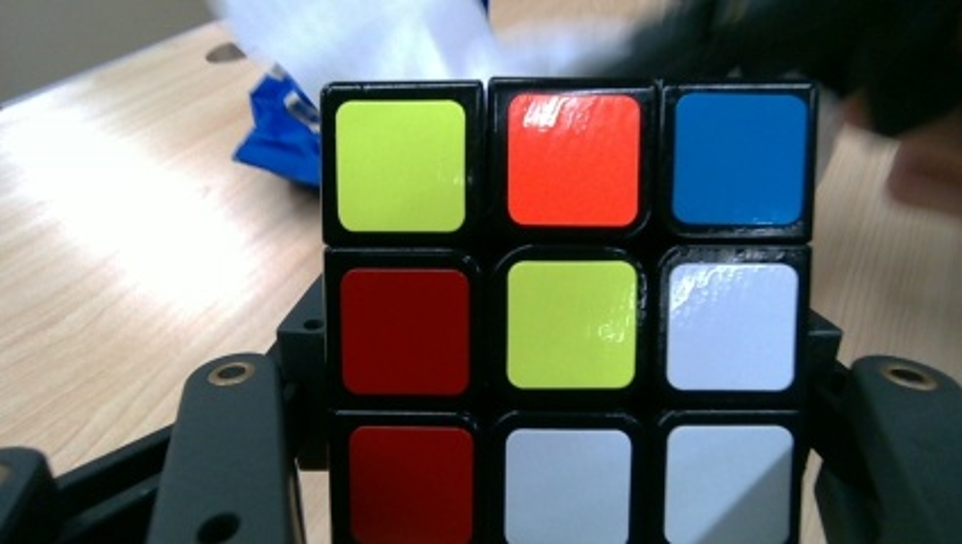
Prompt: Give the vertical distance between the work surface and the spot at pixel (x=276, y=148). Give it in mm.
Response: It's 35 millimetres up.

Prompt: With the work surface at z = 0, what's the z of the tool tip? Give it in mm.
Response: The tips are 67 millimetres up.

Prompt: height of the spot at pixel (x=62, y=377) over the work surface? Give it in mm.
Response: It's 0 millimetres up.

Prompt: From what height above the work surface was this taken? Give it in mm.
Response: The camera is at 154 millimetres.

